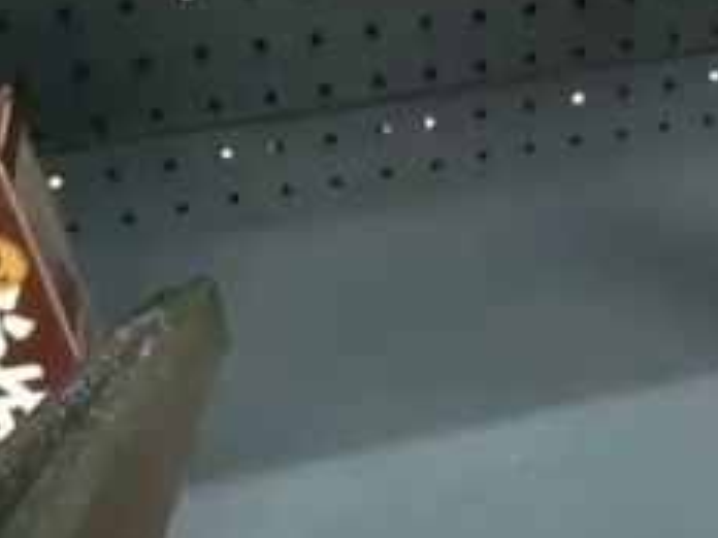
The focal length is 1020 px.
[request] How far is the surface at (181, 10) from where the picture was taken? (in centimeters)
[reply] It's 46.5 cm away.
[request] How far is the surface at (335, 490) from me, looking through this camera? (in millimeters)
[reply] Estimated at 366 mm.
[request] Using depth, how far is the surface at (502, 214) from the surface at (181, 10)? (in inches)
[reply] It comes to 6.7 in.
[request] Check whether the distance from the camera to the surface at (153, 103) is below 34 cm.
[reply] No
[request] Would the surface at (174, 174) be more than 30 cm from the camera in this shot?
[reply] Yes
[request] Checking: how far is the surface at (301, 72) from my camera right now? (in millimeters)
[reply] It's 485 mm away.
